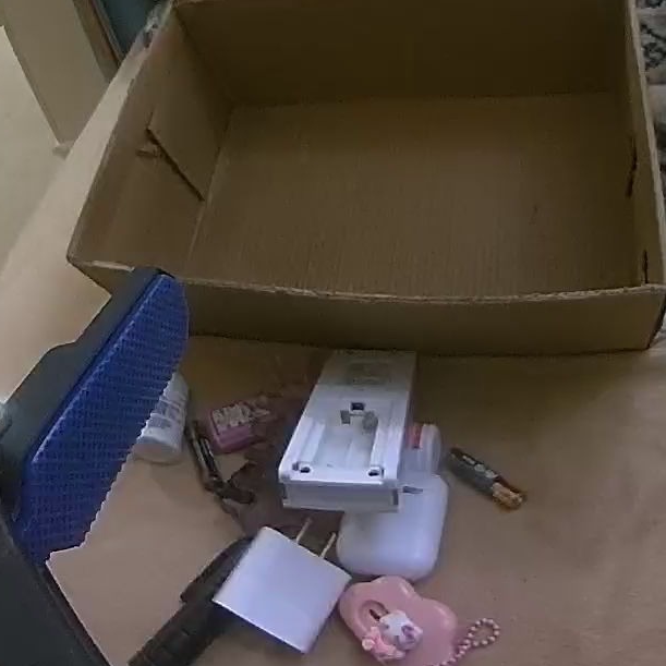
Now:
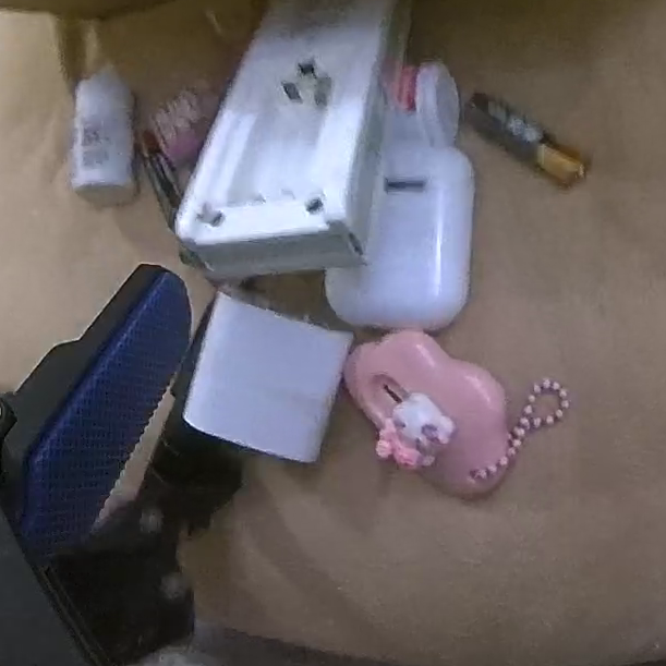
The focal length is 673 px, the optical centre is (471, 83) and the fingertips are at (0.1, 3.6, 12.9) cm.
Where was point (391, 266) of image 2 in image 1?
[389, 534]
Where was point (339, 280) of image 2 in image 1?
[349, 538]
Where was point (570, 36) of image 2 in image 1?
[521, 422]
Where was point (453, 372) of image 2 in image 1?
[424, 602]
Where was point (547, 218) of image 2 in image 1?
[493, 526]
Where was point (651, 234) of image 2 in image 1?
[562, 540]
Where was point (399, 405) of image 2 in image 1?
[382, 618]
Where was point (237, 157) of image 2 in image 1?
[316, 442]
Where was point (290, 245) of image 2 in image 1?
[353, 491]
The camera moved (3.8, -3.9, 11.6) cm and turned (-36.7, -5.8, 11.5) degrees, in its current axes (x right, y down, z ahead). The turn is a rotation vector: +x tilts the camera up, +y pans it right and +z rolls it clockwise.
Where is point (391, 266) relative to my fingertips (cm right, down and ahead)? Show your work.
Same point in image 1: (389, 534)
Lens distortion: too large to triangulate
Estimated depth ≈ 18.3 cm
Right of the camera = (x - centre x) · depth / focal length = (391 - 471) · 18.3 / 673 = -2.2 cm
Down from the camera = (y - centre y) · depth / focal length = (266 - 83) · 18.3 / 673 = 5.0 cm
From the fingertips = (right, down, depth) - fingertips = (-2.2, 5.0, 18.3) - (0.1, 3.6, 12.9) = (-2.3, 1.4, 5.4) cm
Between the fingers? no
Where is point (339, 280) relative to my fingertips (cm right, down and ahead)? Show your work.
Same point in image 1: (349, 538)
Lens distortion: too large to triangulate
Estimated depth ≈ 18.6 cm
Right of the camera ≈ -3.8 cm
Down from the camera ≈ 5.7 cm
From the fingertips = (right, down, depth) - fingertips = (-3.8, 5.7, 18.6) - (0.1, 3.6, 12.9) = (-3.9, 2.1, 5.7) cm
Between the fingers? no
